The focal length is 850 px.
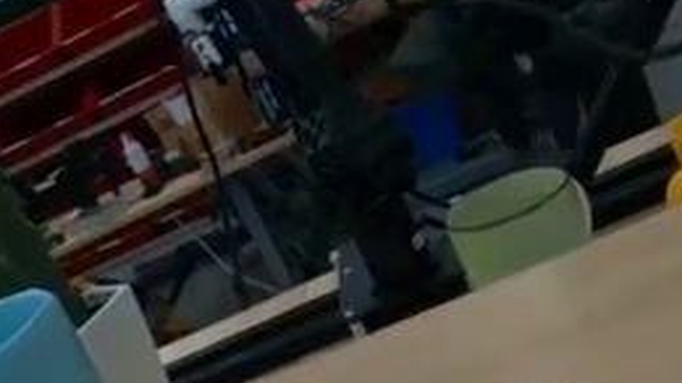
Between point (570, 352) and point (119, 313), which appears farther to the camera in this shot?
point (119, 313)

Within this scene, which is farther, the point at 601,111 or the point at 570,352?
the point at 601,111

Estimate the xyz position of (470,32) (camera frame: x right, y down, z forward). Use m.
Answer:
(0.078, -0.094, 0.529)

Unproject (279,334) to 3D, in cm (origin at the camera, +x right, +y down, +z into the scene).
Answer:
(-5.5, 12.7, 74.6)

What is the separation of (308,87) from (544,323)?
42.9 cm

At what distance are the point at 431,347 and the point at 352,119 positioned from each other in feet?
1.274

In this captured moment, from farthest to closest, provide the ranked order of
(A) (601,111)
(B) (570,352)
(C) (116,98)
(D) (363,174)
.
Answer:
(C) (116,98) > (D) (363,174) > (A) (601,111) > (B) (570,352)

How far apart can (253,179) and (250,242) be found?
9.67 inches

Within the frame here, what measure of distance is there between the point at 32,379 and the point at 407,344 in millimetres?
171

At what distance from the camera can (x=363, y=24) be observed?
9.479 feet

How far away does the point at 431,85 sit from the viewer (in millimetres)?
547

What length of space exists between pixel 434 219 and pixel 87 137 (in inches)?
118.76

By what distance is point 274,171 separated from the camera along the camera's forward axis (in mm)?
3331

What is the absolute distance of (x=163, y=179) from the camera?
11.140ft

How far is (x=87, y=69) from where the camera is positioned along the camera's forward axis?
3.711 m

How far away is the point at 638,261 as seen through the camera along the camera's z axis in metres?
0.317

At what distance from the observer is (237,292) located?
11.053ft

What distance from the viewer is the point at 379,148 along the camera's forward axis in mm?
693

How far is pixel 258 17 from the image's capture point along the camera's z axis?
695 mm

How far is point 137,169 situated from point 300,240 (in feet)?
2.323

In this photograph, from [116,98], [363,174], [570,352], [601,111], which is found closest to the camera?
[570,352]

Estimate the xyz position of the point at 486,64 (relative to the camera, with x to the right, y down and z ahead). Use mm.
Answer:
(91, -78, 546)
